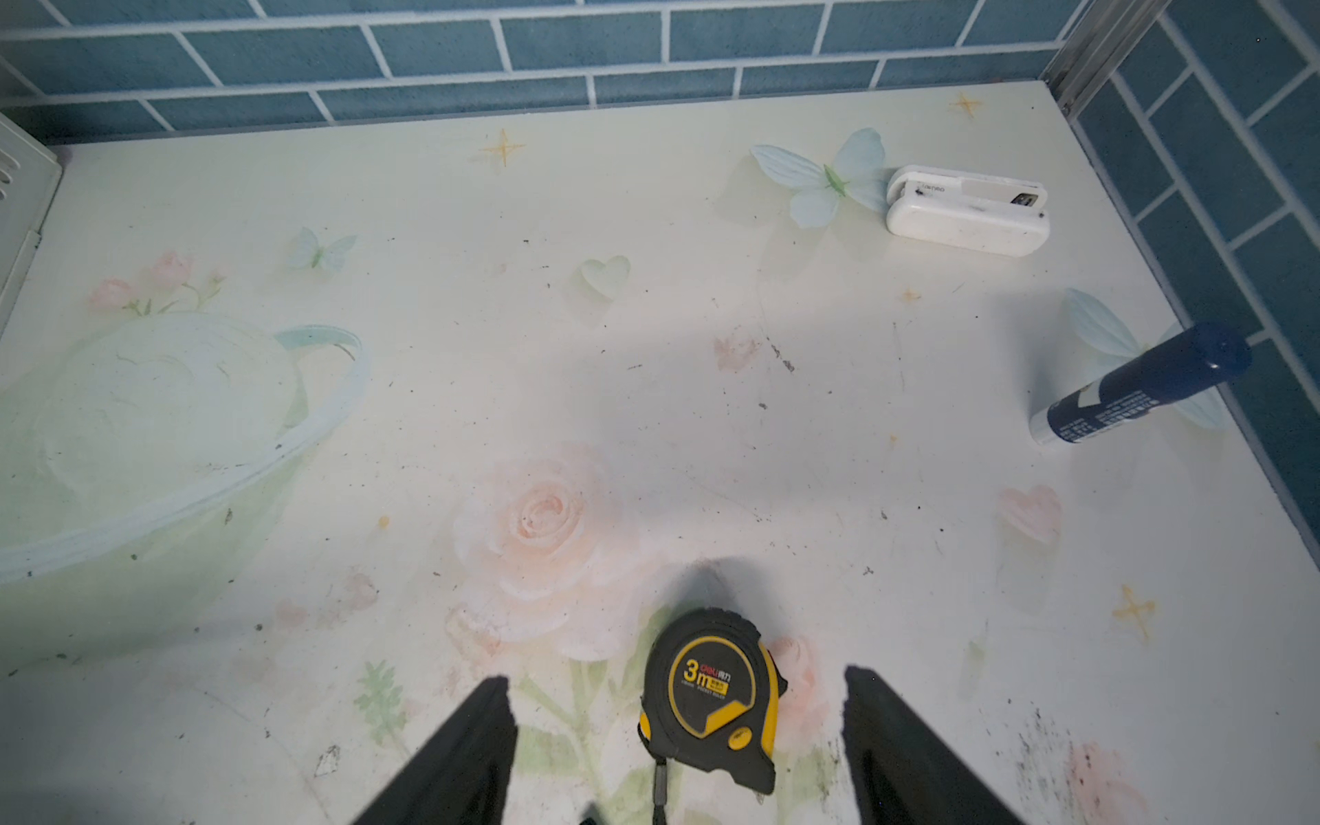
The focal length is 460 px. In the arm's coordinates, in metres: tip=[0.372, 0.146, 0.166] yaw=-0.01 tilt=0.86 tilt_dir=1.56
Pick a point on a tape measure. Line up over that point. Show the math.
Tape measure: at (712, 685)
Where the gripper would land: (667, 662)
Gap right in the picture ≈ 0.020 m
Gap up in the picture ≈ -0.008 m
Picture right, in the arm's axes = (cos(yaw), sin(yaw)) = (cos(-0.01), sin(-0.01)) = (1.000, -0.010)
Picture up, in the arm's axes = (-sin(yaw), cos(yaw)) = (0.010, 1.000)
Move = gap right × picture right + gap up × picture up = 0.020 × (1.000, -0.010) + (-0.008) × (0.010, 1.000) = (0.020, -0.008) m
Target = tip + move = (0.372, 0.146) + (0.020, -0.008) = (0.392, 0.138) m
Distance to move = √(0.020² + (-0.008)²) = 0.022 m
Already lined up (within 0.02 m)? 0.022 ≥ 0.02, so no
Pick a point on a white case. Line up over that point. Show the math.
White case: at (969, 210)
Where the gripper would land: (667, 662)
Gap right in the picture ≈ 0.203 m
Gap up in the picture ≈ 0.263 m
Picture right, in the arm's axes = (cos(yaw), sin(yaw)) = (cos(-0.01), sin(-0.01)) = (1.000, -0.010)
Picture up, in the arm's axes = (-sin(yaw), cos(yaw)) = (0.010, 1.000)
Move = gap right × picture right + gap up × picture up = 0.203 × (1.000, -0.010) + 0.263 × (0.010, 1.000) = (0.206, 0.261) m
Target = tip + move = (0.372, 0.146) + (0.206, 0.261) = (0.578, 0.407) m
Distance to move = √(0.206² + 0.261²) = 0.333 m
Already lined up (within 0.02 m)? 0.333 ≥ 0.02, so no
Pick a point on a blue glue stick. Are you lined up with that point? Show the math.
Blue glue stick: at (1203, 356)
Where the gripper would land: (667, 662)
Gap right in the picture ≈ 0.236 m
Gap up in the picture ≈ 0.119 m
Picture right, in the arm's axes = (cos(yaw), sin(yaw)) = (cos(-0.01), sin(-0.01)) = (1.000, -0.010)
Picture up, in the arm's axes = (-sin(yaw), cos(yaw)) = (0.010, 1.000)
Move = gap right × picture right + gap up × picture up = 0.236 × (1.000, -0.010) + 0.119 × (0.010, 1.000) = (0.237, 0.117) m
Target = tip + move = (0.372, 0.146) + (0.237, 0.117) = (0.609, 0.263) m
Distance to move = √(0.237² + 0.117²) = 0.264 m
Lined up (within 0.02 m)? 0.264 ≥ 0.02, so no
